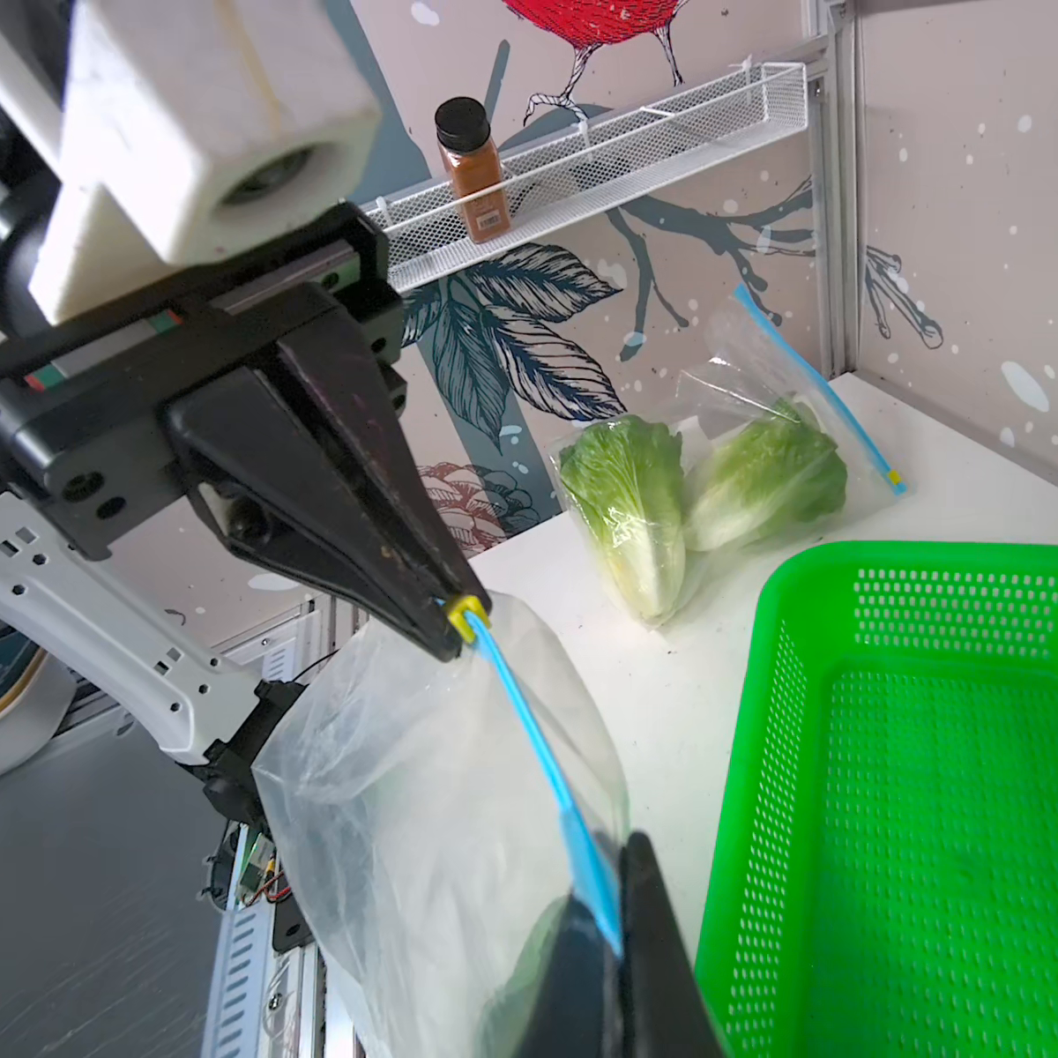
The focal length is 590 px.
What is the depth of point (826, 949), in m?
0.370
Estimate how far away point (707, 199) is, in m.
0.714
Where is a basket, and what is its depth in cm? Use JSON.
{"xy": [1023, 861], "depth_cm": 37.4}
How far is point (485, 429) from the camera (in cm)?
75.8
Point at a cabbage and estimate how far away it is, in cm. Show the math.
Pixel: (622, 479)
Edges: (601, 422), (682, 579)
Span in the image = √((682 − 601)² + (579 − 422)²) = 177 px
Actual span ≈ 16.2 cm
Distance from the camera = focal length × actual span ÷ span in the image = 590 × 16.2 ÷ 177 = 54.0 cm
